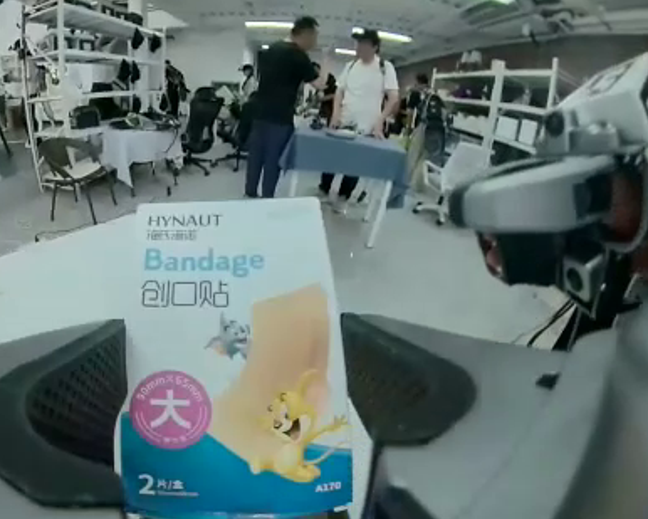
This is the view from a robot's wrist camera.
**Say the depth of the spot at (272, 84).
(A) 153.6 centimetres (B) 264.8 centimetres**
(A)

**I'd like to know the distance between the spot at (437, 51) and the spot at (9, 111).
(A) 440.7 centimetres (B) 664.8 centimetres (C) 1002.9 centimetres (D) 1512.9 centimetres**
(C)

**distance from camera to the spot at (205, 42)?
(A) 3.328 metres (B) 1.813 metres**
(A)

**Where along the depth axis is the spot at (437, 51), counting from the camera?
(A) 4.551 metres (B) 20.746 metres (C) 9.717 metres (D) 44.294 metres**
(A)

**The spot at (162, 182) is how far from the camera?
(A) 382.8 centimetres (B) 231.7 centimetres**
(B)

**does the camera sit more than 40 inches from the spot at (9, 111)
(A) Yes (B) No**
(A)

